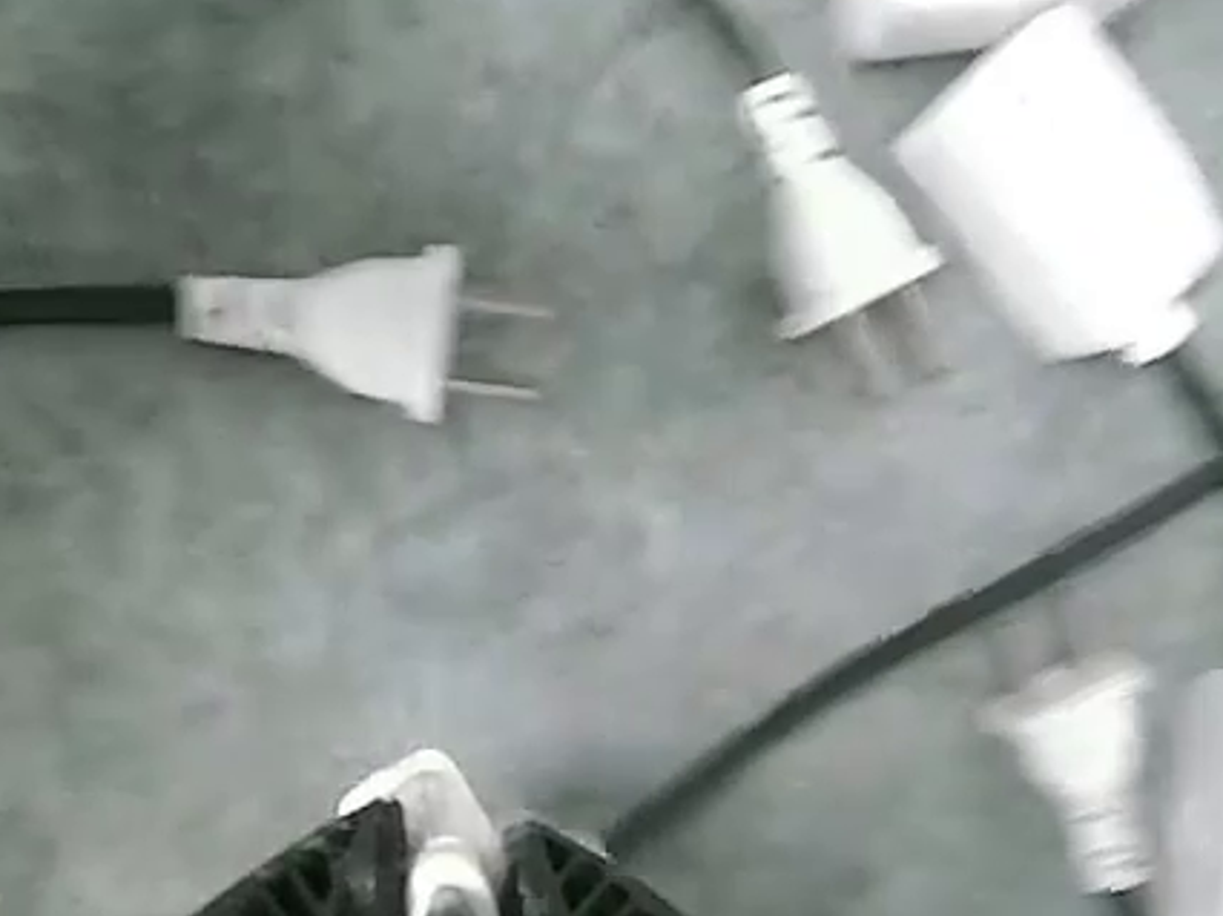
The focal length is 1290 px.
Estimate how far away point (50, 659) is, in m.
0.187
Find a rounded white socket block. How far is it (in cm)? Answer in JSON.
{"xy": [1060, 173], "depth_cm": 20.6}
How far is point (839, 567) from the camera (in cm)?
21.7
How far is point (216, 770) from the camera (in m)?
0.193
